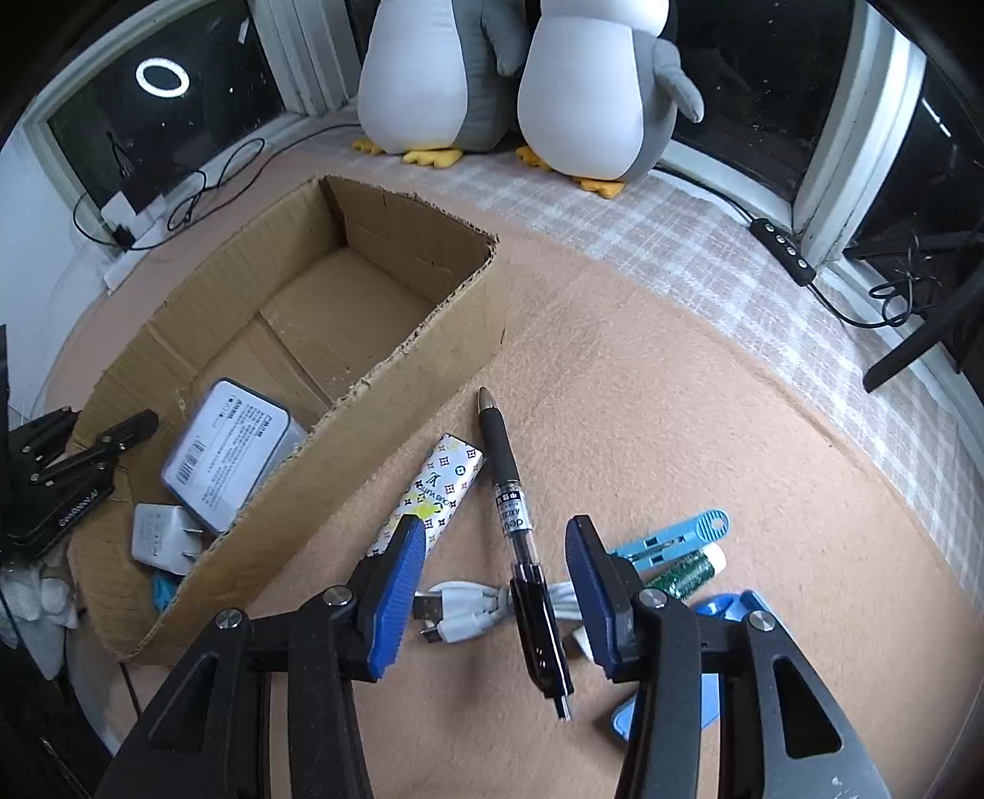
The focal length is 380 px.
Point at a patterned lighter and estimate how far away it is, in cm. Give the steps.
Location: (433, 492)
Edges: (406, 491), (450, 519)
Span in the image = sqrt((450 - 406)^2 + (519 - 491)^2) = 52 px
True span: about 2.3 cm
Distance = focal length * true span / span in the image = 380 * 2.3 / 52 = 16.8 cm
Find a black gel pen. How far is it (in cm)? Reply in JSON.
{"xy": [510, 492], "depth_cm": 14.9}
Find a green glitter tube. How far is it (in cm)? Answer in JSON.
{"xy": [682, 572], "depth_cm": 13.1}
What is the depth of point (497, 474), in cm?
15.5
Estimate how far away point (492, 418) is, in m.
0.170
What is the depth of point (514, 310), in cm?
20.7
